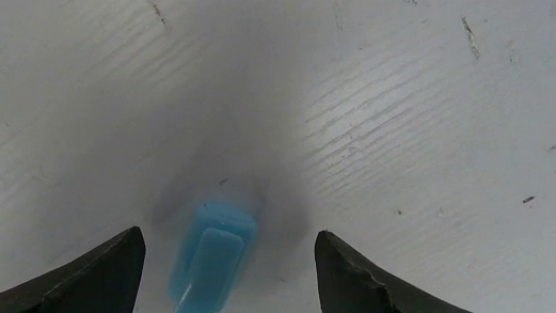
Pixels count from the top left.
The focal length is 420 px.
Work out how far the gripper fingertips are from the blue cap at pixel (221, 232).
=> 0.7 cm
